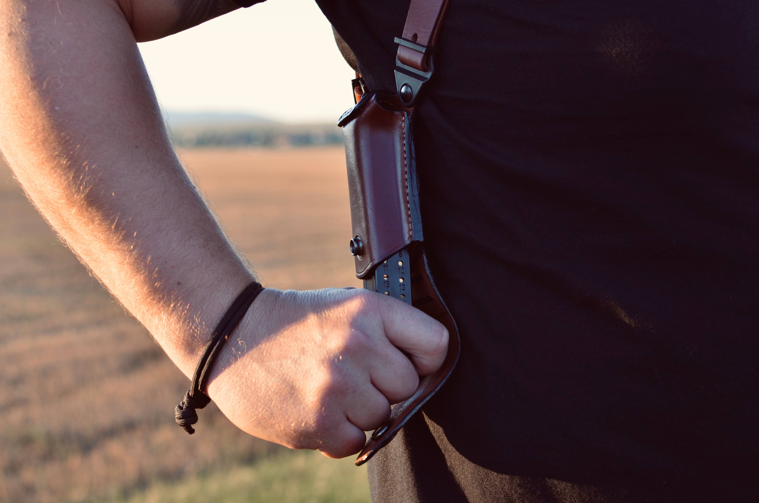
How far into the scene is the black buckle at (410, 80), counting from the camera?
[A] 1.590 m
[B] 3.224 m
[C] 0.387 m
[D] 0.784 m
C
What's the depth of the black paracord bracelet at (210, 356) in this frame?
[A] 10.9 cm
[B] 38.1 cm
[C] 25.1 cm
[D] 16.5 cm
B
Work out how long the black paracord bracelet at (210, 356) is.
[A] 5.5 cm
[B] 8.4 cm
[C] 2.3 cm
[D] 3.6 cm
B
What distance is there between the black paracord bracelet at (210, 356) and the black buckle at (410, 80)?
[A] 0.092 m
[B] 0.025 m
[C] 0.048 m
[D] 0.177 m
D
